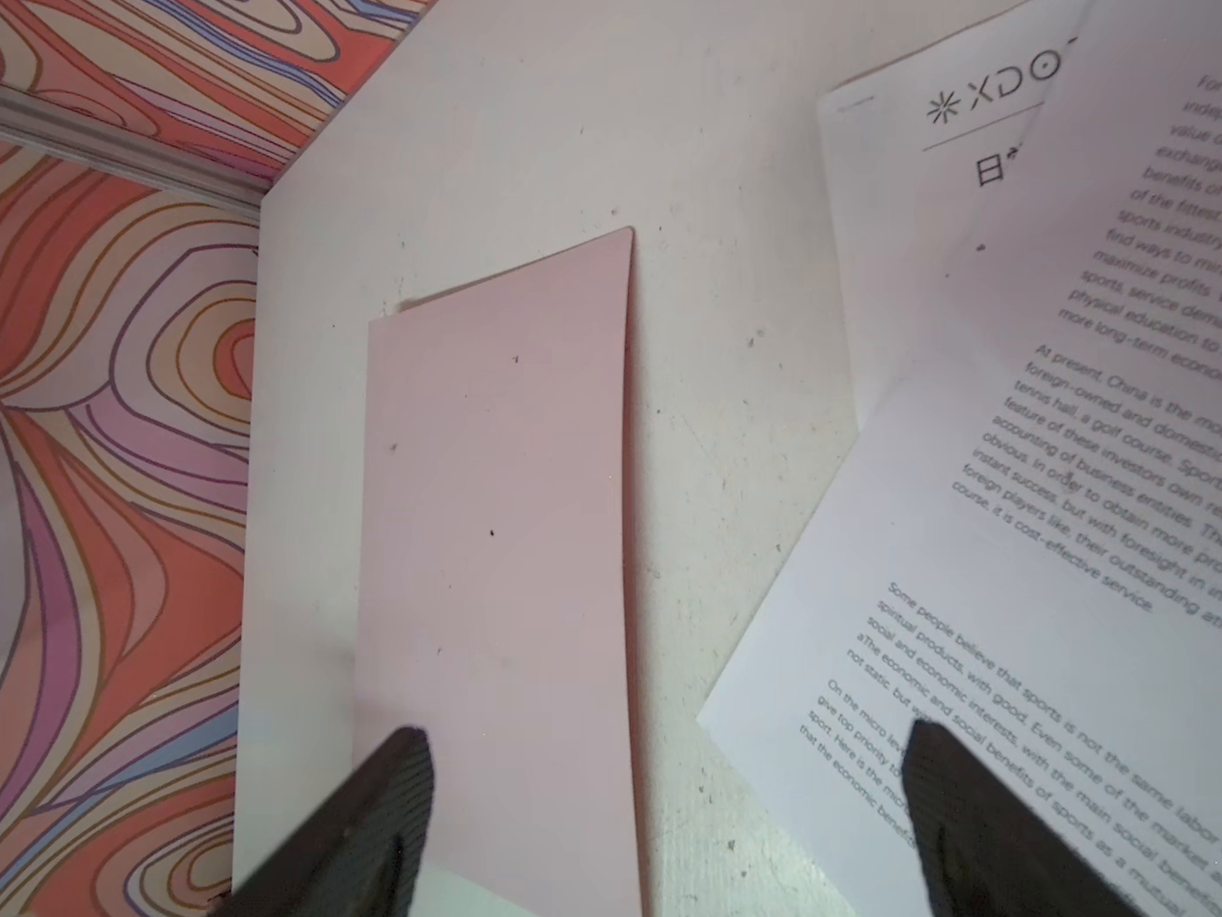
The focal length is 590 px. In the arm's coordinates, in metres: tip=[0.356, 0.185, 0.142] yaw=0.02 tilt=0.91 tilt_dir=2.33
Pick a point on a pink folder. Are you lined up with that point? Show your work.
Pink folder: at (491, 659)
Where the gripper would land if lowered straight down: (907, 641)
Gap right in the image ≈ -0.224 m
Gap up in the image ≈ -0.033 m
Image right, in the arm's axes = (cos(yaw), sin(yaw)) = (cos(0.02), sin(0.02)) = (1.000, 0.020)
Image up, in the arm's axes = (-sin(yaw), cos(yaw)) = (-0.020, 1.000)
Move = gap right · image right + gap up · image up = -0.224 · (1.000, 0.020) + (-0.033) · (-0.020, 1.000) = (-0.223, -0.037) m
Target = tip + move = (0.356, 0.185) + (-0.223, -0.037) = (0.133, 0.148) m
Length of the move = √((-0.223)² + (-0.037)²) = 0.226 m
Lined up (within 0.02 m)? 0.226 ≥ 0.02, so no
